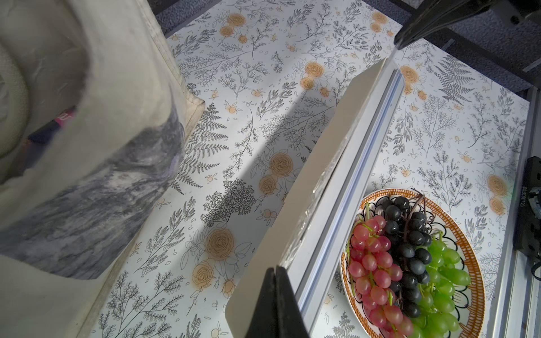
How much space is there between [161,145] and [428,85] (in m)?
0.543

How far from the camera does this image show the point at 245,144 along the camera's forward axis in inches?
12.83

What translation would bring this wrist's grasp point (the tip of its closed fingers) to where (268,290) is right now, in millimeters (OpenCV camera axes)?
(-2, -4, -19)

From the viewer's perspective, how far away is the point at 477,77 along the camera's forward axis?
17.93 inches

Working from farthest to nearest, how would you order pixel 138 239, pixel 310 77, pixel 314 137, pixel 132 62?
1. pixel 310 77
2. pixel 314 137
3. pixel 138 239
4. pixel 132 62

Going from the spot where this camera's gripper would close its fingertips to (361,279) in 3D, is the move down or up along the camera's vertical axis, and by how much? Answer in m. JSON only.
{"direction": "down", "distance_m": 0.084}

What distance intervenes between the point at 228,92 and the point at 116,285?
0.317m

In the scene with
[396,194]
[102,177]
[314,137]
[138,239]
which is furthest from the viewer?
[314,137]

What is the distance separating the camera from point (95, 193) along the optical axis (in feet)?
0.431

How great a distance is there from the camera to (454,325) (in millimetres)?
231

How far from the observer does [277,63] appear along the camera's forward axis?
0.395 m

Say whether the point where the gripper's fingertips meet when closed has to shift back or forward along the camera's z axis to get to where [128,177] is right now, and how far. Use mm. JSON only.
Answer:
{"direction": "forward", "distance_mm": 44}

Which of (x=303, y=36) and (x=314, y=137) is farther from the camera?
(x=303, y=36)

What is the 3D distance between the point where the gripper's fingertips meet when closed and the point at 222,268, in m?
0.196

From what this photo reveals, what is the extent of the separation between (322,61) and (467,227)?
393mm

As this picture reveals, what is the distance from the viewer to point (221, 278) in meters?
0.256

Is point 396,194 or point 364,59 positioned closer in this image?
point 396,194

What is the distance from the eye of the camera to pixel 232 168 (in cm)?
30.9

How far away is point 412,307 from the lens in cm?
23.7

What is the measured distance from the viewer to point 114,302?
0.234 metres

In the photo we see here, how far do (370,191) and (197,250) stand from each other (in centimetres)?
28.6

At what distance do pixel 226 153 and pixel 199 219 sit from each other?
0.345 ft

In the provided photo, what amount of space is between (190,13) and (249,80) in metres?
0.211

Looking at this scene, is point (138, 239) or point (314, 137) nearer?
point (138, 239)

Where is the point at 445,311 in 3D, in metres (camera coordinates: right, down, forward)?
(0.215, 0.168, 0.237)

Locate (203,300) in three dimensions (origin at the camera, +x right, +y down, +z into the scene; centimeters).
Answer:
(-9.1, 16.1, 24.6)

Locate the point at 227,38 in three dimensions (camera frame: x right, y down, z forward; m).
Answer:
(-0.096, -0.256, 0.401)
